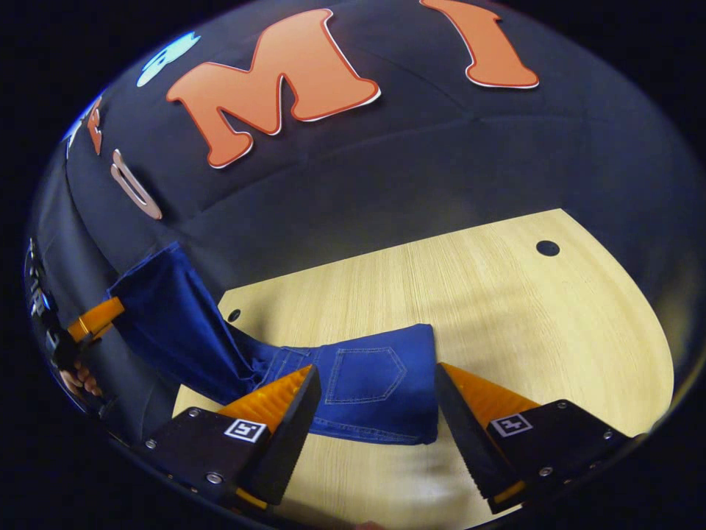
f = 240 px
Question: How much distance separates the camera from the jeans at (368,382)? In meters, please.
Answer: approximately 0.318 m

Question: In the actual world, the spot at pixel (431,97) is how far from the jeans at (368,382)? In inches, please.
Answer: approximately 21.1 in

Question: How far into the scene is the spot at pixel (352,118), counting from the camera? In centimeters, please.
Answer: approximately 32.9 cm

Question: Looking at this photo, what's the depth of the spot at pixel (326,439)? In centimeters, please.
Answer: approximately 26.1 cm

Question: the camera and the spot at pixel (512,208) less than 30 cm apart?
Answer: no

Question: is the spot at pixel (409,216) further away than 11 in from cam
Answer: yes

